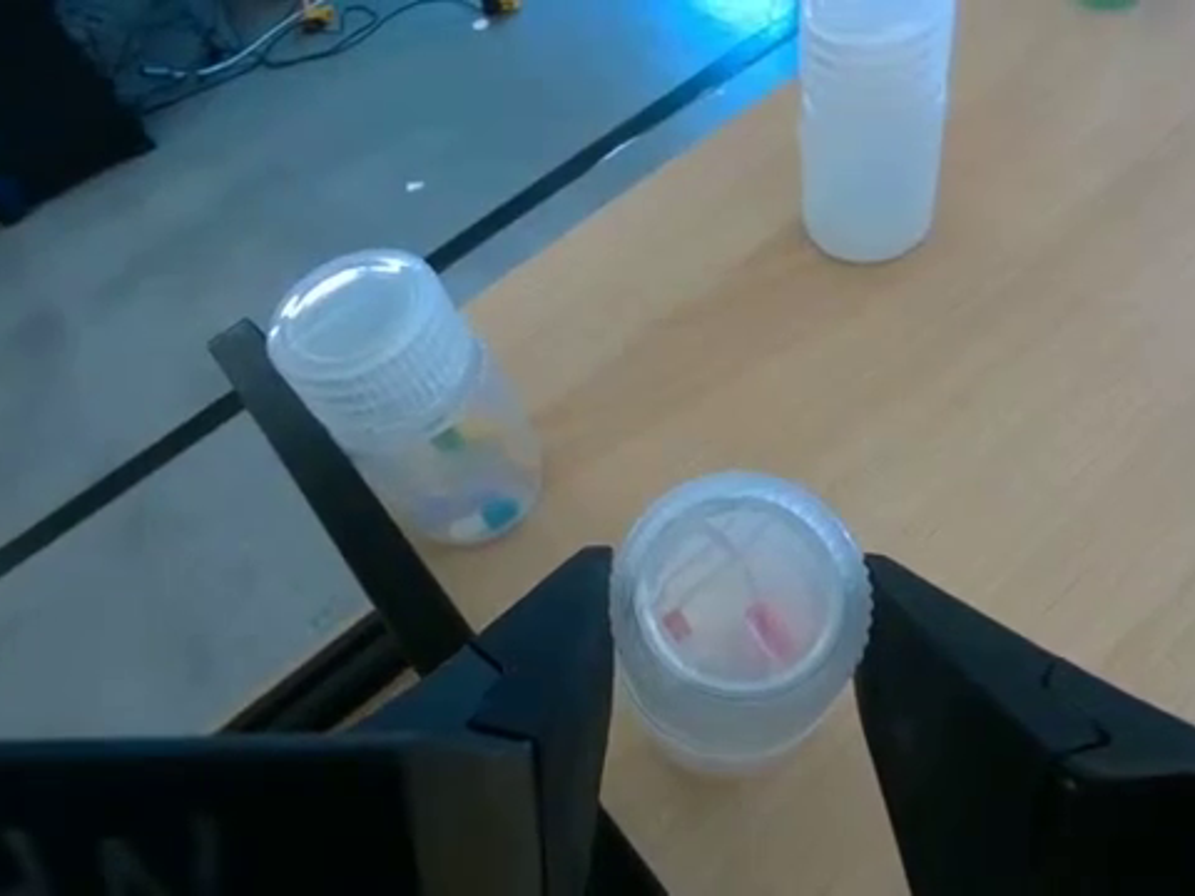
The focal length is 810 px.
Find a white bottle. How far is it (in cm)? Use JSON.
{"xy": [875, 41], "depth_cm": 16.3}
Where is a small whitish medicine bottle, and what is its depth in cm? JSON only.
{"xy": [377, 349], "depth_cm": 13.9}
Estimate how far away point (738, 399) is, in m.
0.19
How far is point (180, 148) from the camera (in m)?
2.15
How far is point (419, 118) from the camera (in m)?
2.02
